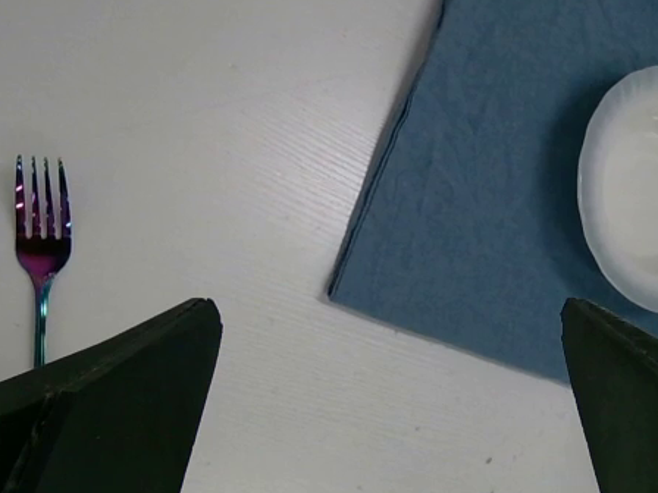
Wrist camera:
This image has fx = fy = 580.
To be level with the fork near (40, 247), the gripper must still advance 0.117 meters.
Aligning the TCP with the fork near (40, 247) requires a shift to the left.
